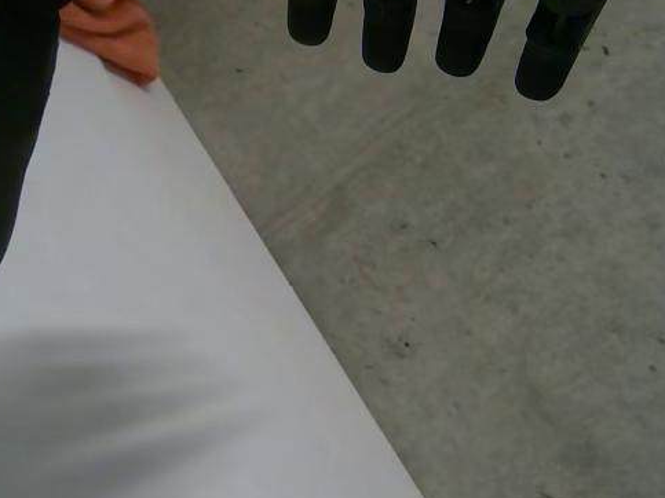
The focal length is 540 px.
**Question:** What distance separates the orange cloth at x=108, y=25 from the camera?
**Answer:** About 0.576 m

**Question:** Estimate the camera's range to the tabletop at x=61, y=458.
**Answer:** About 0.218 m

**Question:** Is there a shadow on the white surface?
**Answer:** Yes, there is

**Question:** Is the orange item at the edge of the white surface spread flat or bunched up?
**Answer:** Bunched up

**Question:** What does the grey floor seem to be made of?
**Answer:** Concrete

